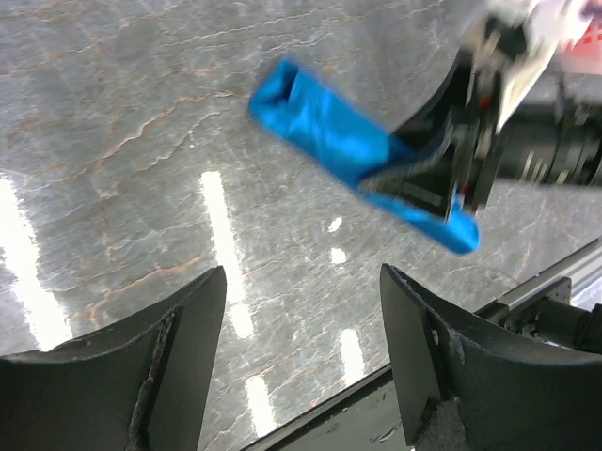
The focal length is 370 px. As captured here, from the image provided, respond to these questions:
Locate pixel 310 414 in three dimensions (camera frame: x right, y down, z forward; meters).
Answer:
(0.004, 0.187, 0.365)

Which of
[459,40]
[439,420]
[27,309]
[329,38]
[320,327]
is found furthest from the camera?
[459,40]

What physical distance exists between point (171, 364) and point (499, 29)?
0.669 ft

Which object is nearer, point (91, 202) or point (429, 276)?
point (91, 202)

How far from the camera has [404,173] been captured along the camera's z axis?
0.908 feet

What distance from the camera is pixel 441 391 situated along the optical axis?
0.267ft

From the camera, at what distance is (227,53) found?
262mm

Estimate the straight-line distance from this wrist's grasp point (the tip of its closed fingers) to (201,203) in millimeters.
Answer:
147

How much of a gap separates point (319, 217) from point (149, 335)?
256 millimetres

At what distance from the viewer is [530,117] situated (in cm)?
23.7

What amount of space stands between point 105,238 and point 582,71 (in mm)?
512

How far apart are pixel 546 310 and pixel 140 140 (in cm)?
59.2

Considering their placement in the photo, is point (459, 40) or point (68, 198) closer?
point (68, 198)

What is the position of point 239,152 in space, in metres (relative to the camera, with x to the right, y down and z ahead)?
(-0.051, -0.056, 0.279)

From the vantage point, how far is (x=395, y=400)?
42.8 centimetres

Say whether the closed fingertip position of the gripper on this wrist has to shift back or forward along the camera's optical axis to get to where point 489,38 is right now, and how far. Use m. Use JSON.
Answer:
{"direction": "forward", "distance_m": 0.035}

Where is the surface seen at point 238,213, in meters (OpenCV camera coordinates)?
(-0.053, -0.010, 0.287)

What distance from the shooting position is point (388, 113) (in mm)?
351

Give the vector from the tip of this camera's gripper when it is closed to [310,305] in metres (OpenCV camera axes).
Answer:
(0.006, 0.054, 0.191)

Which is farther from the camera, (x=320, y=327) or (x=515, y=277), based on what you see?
(x=515, y=277)

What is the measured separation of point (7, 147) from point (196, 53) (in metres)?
0.128

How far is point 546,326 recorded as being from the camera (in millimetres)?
541

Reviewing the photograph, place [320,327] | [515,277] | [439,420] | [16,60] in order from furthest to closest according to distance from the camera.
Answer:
[515,277] > [320,327] > [16,60] > [439,420]

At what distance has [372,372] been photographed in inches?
15.80

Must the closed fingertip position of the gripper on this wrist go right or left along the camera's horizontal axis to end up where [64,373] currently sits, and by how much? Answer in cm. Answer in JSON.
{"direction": "left", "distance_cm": 3.1}

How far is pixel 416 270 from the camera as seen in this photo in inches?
16.21

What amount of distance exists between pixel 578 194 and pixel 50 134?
71.6 centimetres
